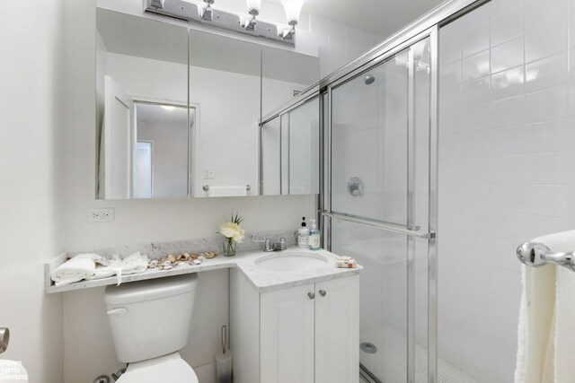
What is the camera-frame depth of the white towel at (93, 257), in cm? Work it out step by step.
Opposite edges: (73, 256), (108, 263)
Actual size across the view ~ 17.7 cm
Apparent size = sqrt((108 - 73)**2 + (263 - 256)**2) = 36 px
Focal length ~ 280 px
Depth = focal length * actual size / apparent size = 280 * 17.7 / 36 = 137.7 cm
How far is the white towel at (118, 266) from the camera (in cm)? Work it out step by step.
Opposite edges: (88, 279), (140, 252)
Actual size across the view ~ 27.9 cm
Apparent size = sqrt((140 - 88)**2 + (279 - 252)**2) = 59 px
Depth = focal length * actual size / apparent size = 280 * 27.9 / 59 = 132.4 cm
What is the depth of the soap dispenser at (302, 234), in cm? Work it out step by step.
Opposite edges: (304, 216), (302, 247)
Actual size across the view ~ 20.6 cm
Apparent size = sqrt((304 - 302)**2 + (247 - 216)**2) = 31 px
Depth = focal length * actual size / apparent size = 280 * 20.6 / 31 = 186.1 cm
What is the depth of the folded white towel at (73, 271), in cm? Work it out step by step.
Opposite edges: (51, 278), (95, 263)
Actual size across the view ~ 20.1 cm
Apparent size = sqrt((95 - 51)**2 + (278 - 263)**2) = 46 px
Depth = focal length * actual size / apparent size = 280 * 20.1 / 46 = 122.3 cm
